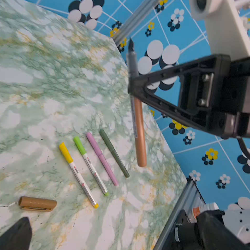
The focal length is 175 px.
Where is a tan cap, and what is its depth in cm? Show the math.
Pixel: (37, 204)
Endpoints: (18, 201), (55, 206)
Size in pixels = sqrt((55 - 18)**2 + (206 - 201)**2) = 37 px
Physical size ~ 5.7 cm
Distance = focal length * physical size / size in pixels = 175 * 5.7 / 37 = 27.0 cm
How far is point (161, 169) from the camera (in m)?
0.623
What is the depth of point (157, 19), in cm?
78.4
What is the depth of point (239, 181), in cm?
68.6
